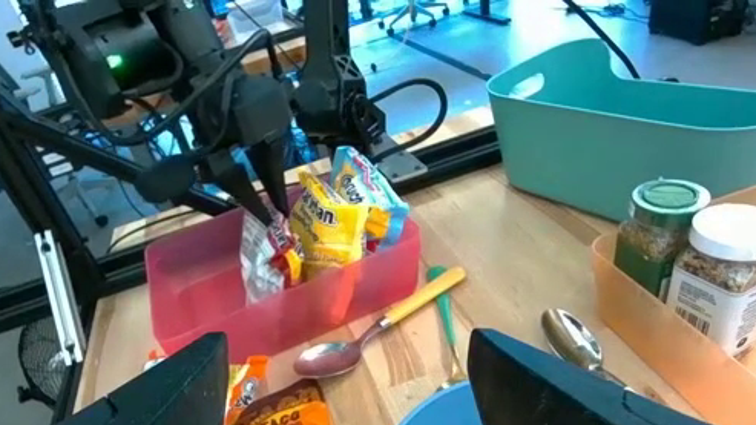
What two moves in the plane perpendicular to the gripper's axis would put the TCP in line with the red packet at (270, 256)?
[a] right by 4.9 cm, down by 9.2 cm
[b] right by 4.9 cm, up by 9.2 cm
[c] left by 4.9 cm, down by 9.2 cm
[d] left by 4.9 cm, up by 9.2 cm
c
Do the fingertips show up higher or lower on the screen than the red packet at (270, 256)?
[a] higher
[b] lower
b
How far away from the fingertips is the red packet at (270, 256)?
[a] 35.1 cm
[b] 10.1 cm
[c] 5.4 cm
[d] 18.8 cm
a
